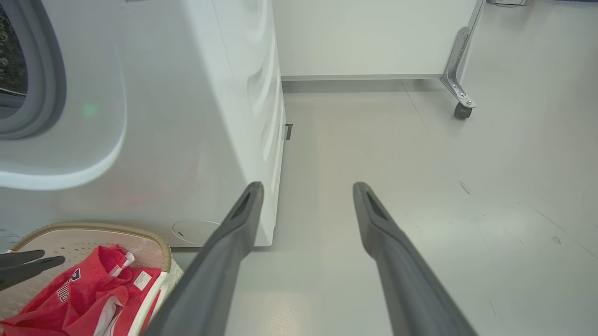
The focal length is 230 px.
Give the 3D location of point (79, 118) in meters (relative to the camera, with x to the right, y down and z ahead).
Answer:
(-0.240, -0.053, 0.241)

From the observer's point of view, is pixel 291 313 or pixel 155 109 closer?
pixel 155 109

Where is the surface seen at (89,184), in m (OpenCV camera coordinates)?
(-0.277, 0.023, 0.294)

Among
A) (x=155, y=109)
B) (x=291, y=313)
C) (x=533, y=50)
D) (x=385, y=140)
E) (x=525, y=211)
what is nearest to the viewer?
(x=155, y=109)

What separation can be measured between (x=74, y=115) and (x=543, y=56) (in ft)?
5.558

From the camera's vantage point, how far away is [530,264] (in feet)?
1.335

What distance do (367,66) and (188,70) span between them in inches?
29.78

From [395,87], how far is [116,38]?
931 mm

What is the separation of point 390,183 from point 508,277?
277 mm

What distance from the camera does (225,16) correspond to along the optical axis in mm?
223

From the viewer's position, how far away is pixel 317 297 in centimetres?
39.5

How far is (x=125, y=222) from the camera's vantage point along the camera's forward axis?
14.55 inches

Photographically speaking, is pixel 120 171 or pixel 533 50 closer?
pixel 120 171

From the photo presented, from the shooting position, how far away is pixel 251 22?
32.8 cm

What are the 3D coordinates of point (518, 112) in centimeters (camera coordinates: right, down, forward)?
(73.5, -18.2, 74.0)

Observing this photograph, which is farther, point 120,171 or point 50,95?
point 120,171

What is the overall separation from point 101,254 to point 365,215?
1.487 ft

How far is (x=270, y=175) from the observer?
0.457 meters

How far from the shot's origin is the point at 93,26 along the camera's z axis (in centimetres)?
17.4

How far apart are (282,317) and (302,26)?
2.545 ft

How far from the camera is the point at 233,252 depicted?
70 millimetres

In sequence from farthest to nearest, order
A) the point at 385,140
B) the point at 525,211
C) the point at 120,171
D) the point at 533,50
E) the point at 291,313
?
the point at 533,50
the point at 385,140
the point at 525,211
the point at 291,313
the point at 120,171

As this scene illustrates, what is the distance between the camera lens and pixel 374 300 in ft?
1.264
